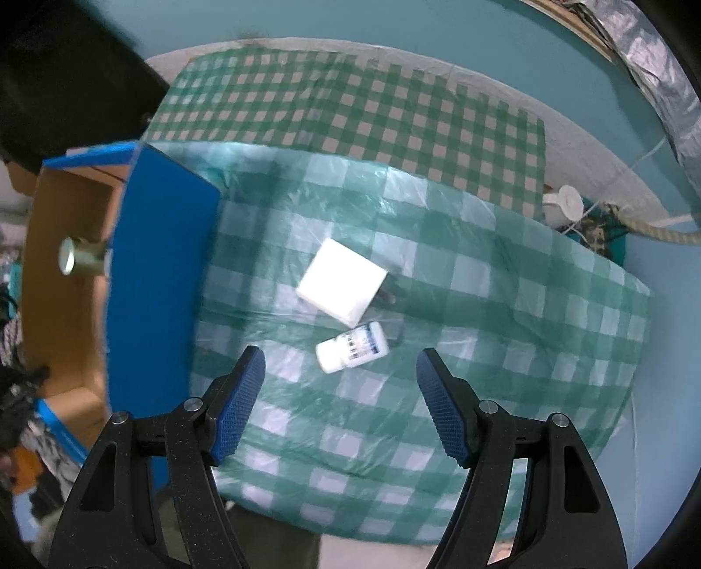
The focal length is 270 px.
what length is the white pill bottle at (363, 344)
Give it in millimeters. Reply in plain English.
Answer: In real life, the white pill bottle at (363, 344) is about 51 millimeters long.
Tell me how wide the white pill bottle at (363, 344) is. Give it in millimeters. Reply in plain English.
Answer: The width of the white pill bottle at (363, 344) is 26 millimeters.
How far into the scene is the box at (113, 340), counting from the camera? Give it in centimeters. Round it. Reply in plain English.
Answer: The box at (113, 340) lies at roughly 12 centimeters from the camera.
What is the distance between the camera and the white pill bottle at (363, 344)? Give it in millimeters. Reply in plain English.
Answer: The estimated depth of the white pill bottle at (363, 344) from the camera is 184 millimeters.
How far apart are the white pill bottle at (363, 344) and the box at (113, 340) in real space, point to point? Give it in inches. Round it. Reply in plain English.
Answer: The vector from the white pill bottle at (363, 344) to the box at (113, 340) has a length of 7 inches.
